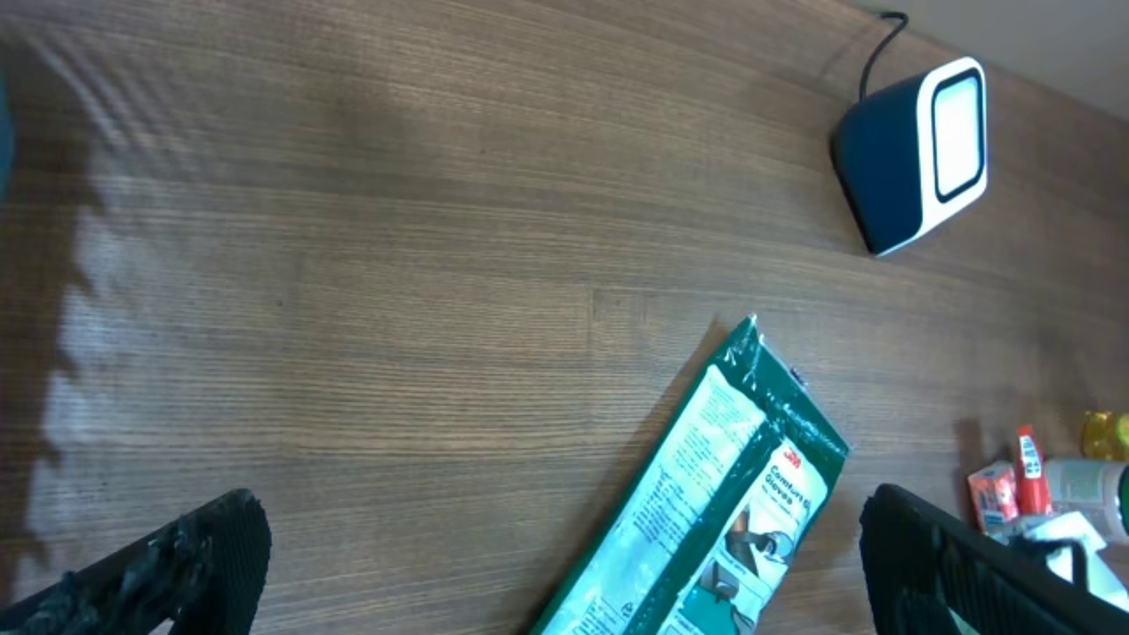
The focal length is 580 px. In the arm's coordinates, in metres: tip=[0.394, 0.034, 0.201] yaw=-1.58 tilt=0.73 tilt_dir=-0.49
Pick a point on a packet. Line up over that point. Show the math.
Packet: pixel (680, 572)
Spot straight below the gripper: (397, 452)
Offset right in the image ≈ 0.165 m
Offset up in the image ≈ -0.070 m
Image right, in the arm's axes = (cos(yaw), sin(yaw)) = (cos(-1.58), sin(-1.58)) = (-0.009, -1.000)
Image up, in the arm's axes = (-sin(yaw), cos(yaw)) = (1.000, -0.009)
Move = offset right · image right + offset up · image up = 0.165 · (-0.009, -1.000) + (-0.070) · (1.000, -0.009) = (-0.071, -0.164) m
Goal = tip + move = (0.394, 0.034) + (-0.071, -0.164) = (0.323, -0.130) m
Length of the move = √((-0.071)² + (-0.164)²) = 0.179 m
Lined up before the move (within 0.02 m)? 0.179 ≥ 0.02, so no
